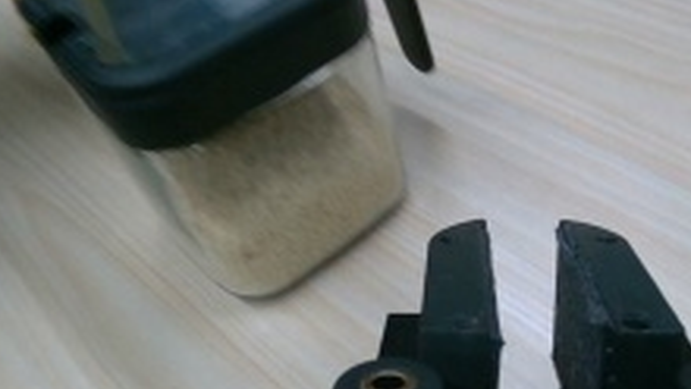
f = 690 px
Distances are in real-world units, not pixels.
I want to know how far the spot at (315, 111) is from the spot at (321, 164). Answer in a sentence.
Answer:
The distance from the spot at (315, 111) to the spot at (321, 164) is 0.017m.
Give an estimate of the distance between the spot at (381, 120) and the spot at (23, 255). Answer in a sentence.
Answer:
Between the spot at (381, 120) and the spot at (23, 255), the distance is 0.143m.
Q: distance between the spot at (227, 265) and the spot at (42, 280)? Answer in a sentence.
Answer:
Measured point to point, the spot at (227, 265) and the spot at (42, 280) are 0.085m apart.
the spot at (315, 111) or the spot at (42, 280) nearer to camera
Answer in a sentence.
Answer:
Of the spot at (42, 280) and the spot at (315, 111), the one nearer the lens is the spot at (315, 111).
Which is nearer to us in this shot, the spot at (680, 73) or the spot at (381, 120)? Answer in a sentence.
Answer:
Of the spot at (680, 73) and the spot at (381, 120), nearest the camera position is the spot at (381, 120).
depth check: the spot at (321, 164) beyond the spot at (23, 255)?
Answer:
no
